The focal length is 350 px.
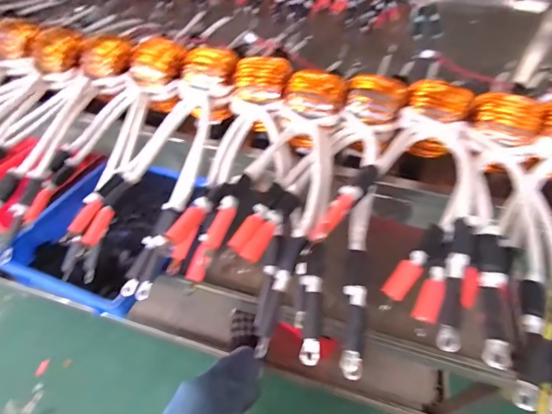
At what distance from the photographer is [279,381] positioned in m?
1.083

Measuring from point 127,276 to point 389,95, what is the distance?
1.115 ft

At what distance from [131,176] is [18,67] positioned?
0.259m

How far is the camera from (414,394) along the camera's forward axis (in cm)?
101.8

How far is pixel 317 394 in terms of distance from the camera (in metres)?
1.079

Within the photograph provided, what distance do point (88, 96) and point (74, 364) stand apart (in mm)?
1056

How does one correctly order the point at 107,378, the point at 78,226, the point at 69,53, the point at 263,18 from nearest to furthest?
1. the point at 78,226
2. the point at 69,53
3. the point at 263,18
4. the point at 107,378

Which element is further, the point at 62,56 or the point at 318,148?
the point at 62,56

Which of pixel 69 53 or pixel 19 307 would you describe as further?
pixel 19 307

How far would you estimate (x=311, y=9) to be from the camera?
72.4 cm

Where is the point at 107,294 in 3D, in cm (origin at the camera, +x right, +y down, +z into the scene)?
(-32.2, 16.8, 66.1)

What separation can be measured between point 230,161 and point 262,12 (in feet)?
1.589

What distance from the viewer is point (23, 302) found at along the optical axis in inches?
49.14

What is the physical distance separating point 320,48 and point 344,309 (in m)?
0.533

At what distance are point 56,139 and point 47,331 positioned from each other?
1.149 metres

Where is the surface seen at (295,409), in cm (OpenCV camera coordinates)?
(5.9, 62.3, 107.5)

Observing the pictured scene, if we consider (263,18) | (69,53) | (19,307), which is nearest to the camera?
(69,53)

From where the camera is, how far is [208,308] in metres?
1.106

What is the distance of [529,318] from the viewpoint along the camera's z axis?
25.3 centimetres

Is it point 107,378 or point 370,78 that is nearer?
point 370,78

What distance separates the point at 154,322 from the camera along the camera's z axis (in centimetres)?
108.2

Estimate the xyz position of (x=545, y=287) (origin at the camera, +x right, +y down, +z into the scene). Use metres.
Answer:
(0.206, 0.061, 0.269)

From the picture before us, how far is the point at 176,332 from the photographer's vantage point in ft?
3.583
